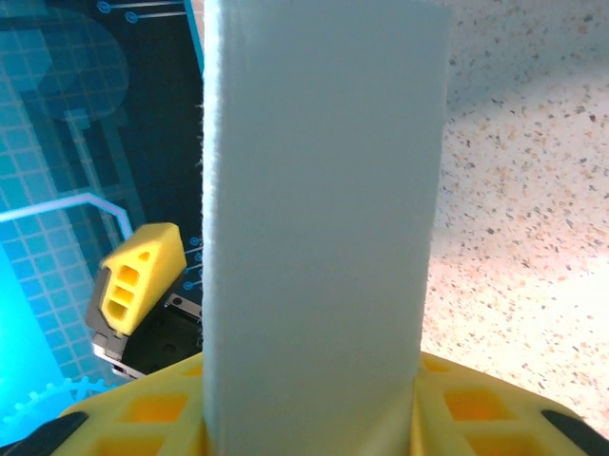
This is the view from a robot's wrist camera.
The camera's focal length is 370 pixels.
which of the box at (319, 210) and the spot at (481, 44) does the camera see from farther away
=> The spot at (481, 44).
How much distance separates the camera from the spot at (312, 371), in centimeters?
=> 6 centimeters.
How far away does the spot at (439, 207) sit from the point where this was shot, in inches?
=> 9 inches.
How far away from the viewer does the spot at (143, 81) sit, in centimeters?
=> 68 centimeters.
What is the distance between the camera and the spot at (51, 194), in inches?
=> 26 inches.
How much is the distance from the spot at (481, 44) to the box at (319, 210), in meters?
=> 0.16 meters.
